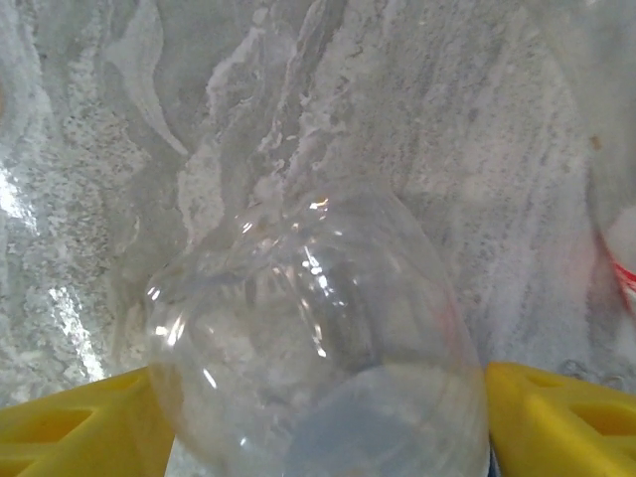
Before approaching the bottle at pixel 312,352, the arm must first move 0.1 inches left and 0.4 inches up.
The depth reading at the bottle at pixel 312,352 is 3.5 inches.
